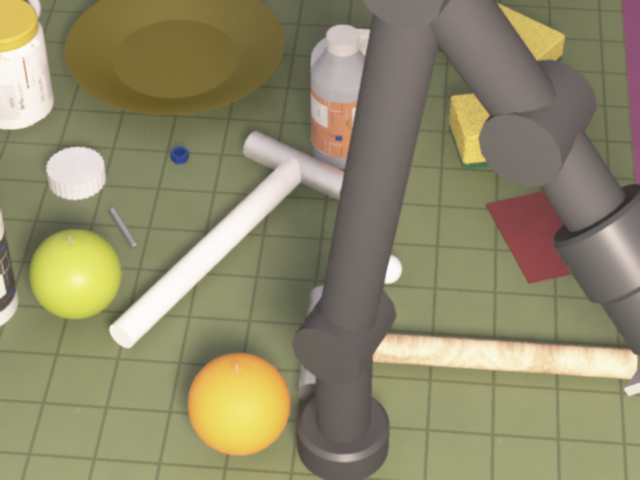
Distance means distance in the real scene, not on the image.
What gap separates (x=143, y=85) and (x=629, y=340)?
72.1 cm

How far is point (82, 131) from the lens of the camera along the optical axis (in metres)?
1.551

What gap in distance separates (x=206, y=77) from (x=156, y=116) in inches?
2.88

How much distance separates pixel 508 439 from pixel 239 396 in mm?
227

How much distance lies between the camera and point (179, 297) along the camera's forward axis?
1.376 meters

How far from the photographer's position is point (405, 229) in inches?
57.21

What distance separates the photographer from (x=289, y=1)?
5.579ft

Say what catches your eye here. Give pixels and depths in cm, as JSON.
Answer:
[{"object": "plate", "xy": [173, 53], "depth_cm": 163.1}]

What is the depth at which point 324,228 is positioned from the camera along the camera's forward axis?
4.771 ft

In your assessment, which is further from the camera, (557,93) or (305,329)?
(305,329)

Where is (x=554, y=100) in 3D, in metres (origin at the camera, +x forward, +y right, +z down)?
(0.983, 0.146, -0.087)

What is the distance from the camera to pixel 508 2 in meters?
1.699

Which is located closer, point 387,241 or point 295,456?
point 387,241

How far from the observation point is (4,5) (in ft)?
4.961

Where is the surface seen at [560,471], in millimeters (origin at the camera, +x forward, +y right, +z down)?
(1259, 191, 184)

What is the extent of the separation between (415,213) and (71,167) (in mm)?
326

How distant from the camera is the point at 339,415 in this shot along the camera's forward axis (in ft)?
3.976

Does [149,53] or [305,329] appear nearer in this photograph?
[305,329]
